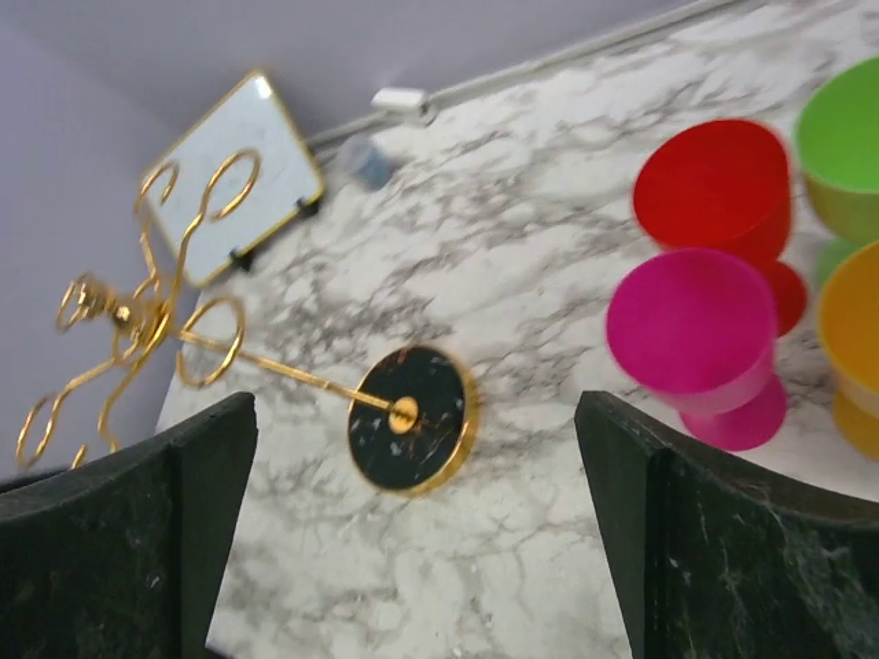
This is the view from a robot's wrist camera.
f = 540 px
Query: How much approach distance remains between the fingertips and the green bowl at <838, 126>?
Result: Around 178 millimetres forward.
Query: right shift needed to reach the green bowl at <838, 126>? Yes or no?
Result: yes
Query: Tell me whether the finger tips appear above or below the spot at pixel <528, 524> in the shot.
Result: The finger tips appear above the spot at pixel <528, 524> in the shot.
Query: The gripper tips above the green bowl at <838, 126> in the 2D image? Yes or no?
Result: No.
